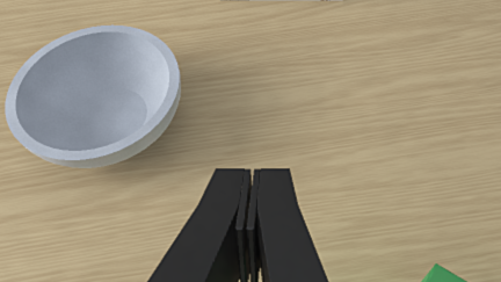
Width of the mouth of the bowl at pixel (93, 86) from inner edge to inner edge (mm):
76
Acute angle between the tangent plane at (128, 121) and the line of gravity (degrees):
90
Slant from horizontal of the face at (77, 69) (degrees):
50
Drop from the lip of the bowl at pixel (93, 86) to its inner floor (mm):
25
